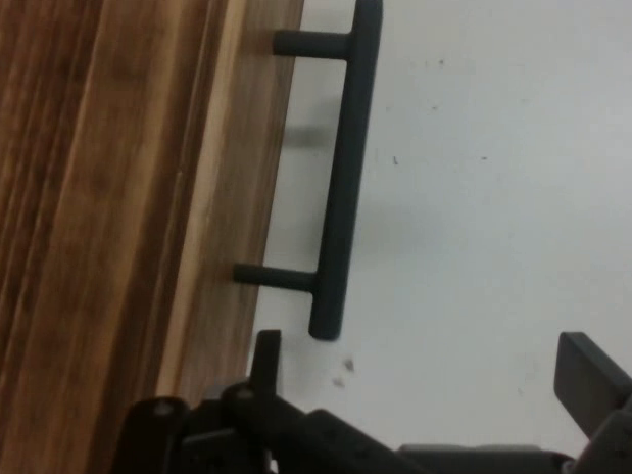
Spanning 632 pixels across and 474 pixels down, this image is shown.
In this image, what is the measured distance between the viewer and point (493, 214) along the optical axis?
0.364 meters

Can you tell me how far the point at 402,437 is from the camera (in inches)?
13.51

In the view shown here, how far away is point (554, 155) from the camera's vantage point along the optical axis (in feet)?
1.201

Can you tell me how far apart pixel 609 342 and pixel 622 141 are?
0.116 meters

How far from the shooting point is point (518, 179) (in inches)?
14.43

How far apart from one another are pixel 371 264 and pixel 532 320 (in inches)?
3.75

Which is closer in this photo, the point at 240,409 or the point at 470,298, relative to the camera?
the point at 240,409

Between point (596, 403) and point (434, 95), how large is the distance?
0.892ft

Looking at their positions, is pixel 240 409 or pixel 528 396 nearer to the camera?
pixel 240 409

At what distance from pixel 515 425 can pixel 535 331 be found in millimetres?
52

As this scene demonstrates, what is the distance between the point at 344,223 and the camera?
308mm

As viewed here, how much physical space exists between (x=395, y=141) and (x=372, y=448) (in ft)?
0.984

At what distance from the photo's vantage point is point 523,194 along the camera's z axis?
36.4 cm

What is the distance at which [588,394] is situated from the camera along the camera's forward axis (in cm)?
15.4

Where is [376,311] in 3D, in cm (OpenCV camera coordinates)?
(3.5, 4.3, 36.1)

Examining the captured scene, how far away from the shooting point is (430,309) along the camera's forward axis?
0.357 meters

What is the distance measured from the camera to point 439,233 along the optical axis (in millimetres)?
367

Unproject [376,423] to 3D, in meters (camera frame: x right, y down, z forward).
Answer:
(0.034, 0.104, 0.347)

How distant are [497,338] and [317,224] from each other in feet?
0.408

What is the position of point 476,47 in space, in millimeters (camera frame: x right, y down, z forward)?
(101, -119, 391)
